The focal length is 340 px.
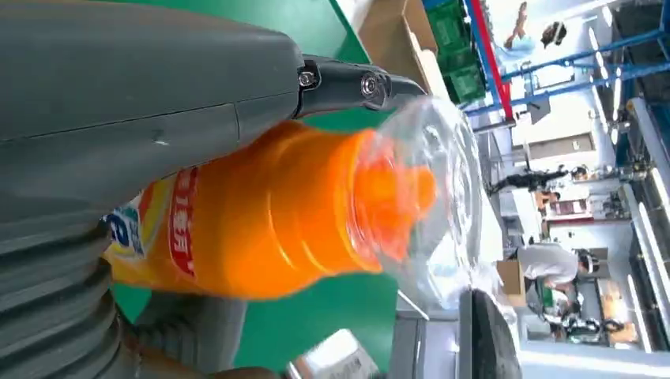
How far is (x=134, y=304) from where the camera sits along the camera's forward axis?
0.30 metres

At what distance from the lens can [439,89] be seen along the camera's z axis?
0.66m
